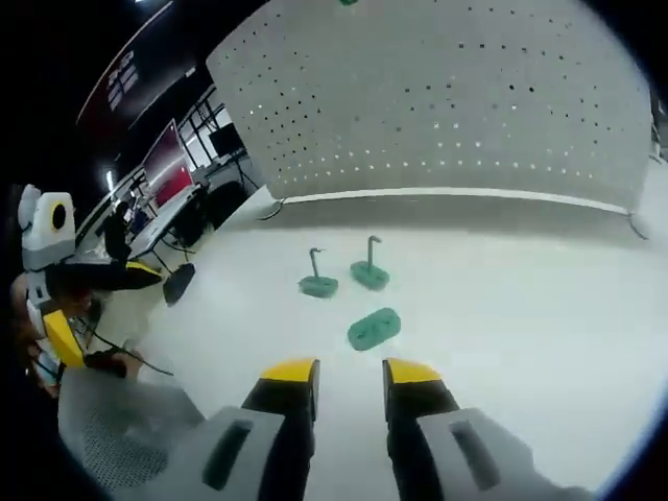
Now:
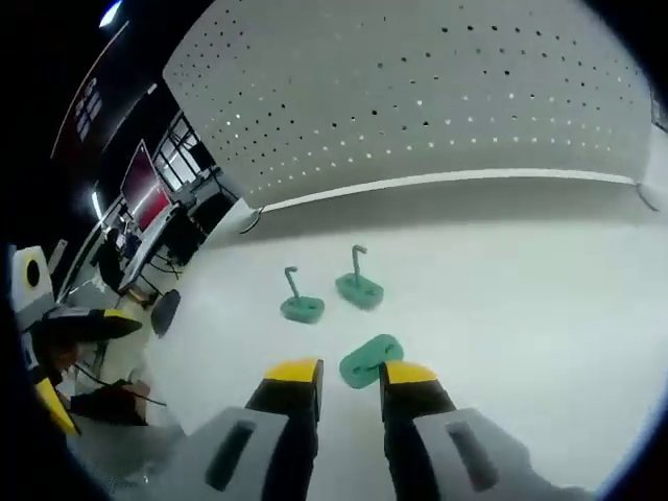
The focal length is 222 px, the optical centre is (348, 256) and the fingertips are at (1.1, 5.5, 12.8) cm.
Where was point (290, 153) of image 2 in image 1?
[319, 154]
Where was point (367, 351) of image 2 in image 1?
[371, 320]
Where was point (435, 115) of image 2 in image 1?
[448, 137]
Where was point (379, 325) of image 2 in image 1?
[384, 304]
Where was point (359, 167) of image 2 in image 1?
[378, 174]
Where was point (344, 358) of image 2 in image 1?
[351, 326]
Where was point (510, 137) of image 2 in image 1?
[511, 162]
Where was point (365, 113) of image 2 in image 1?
[389, 128]
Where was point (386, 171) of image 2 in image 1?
[402, 181]
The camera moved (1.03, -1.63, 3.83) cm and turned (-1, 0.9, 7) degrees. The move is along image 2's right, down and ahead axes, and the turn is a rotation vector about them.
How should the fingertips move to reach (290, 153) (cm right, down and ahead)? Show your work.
Match in image 1: (319, 154)
Lens distortion: too large to triangulate
Estimated depth ≈ 28.0 cm
Right of the camera ≈ -8.1 cm
Down from the camera ≈ -14.4 cm
From the fingertips = (right, down, depth) - fingertips = (-8.1, -14.4, 28.0) - (1.1, 5.5, 12.8) = (-9.2, -19.9, 15.2) cm
Between the fingers? no
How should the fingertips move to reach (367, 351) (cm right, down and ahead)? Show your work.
Match in image 1: (371, 320)
Lens distortion: too large to triangulate
Estimated depth ≈ 13.9 cm
Right of the camera ≈ 1.3 cm
Down from the camera ≈ 6.4 cm
From the fingertips = (right, down, depth) - fingertips = (1.3, 6.4, 13.9) - (1.1, 5.5, 12.8) = (0.2, 0.9, 1.1) cm
Between the fingers? maybe
